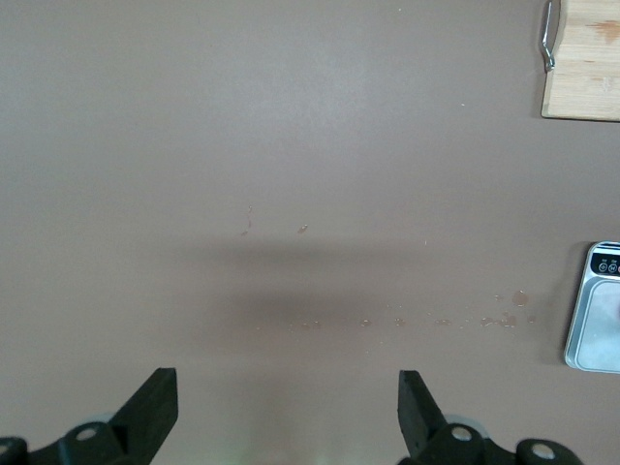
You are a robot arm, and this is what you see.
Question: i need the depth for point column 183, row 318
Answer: 22.9 in.

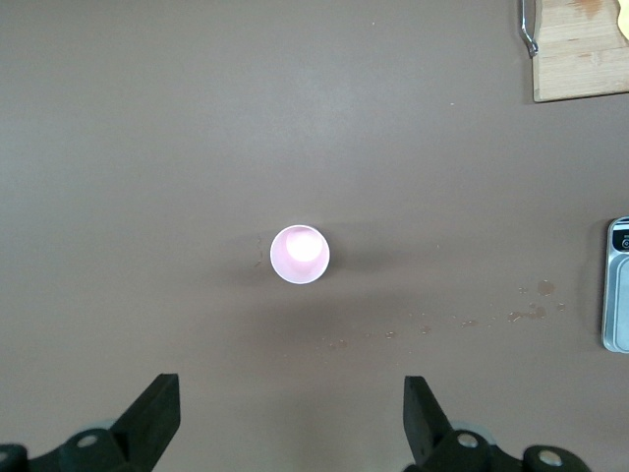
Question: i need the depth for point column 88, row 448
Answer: 3.9 in.

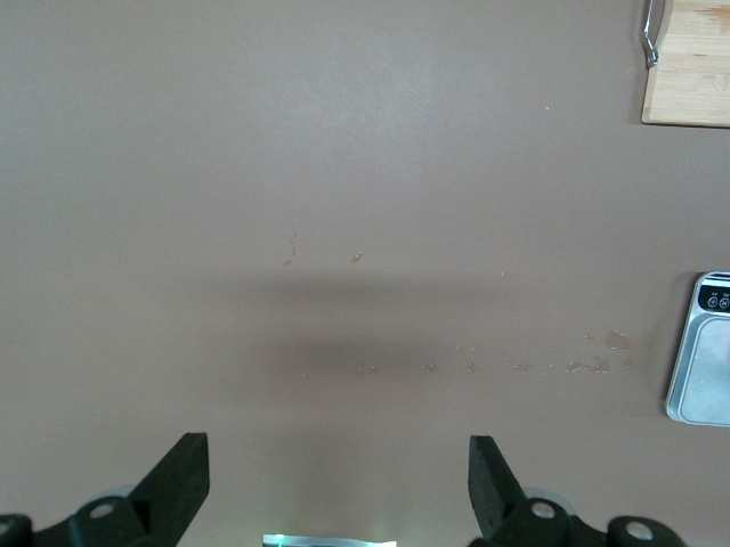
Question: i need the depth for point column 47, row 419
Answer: 23.6 in.

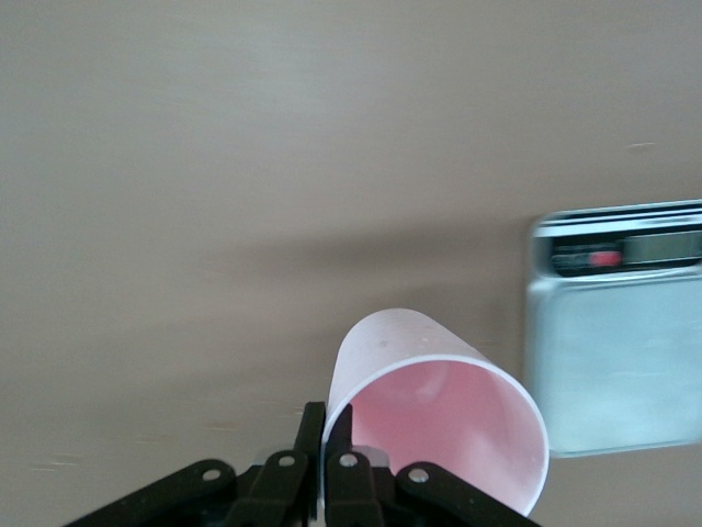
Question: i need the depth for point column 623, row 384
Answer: 13.0 in.

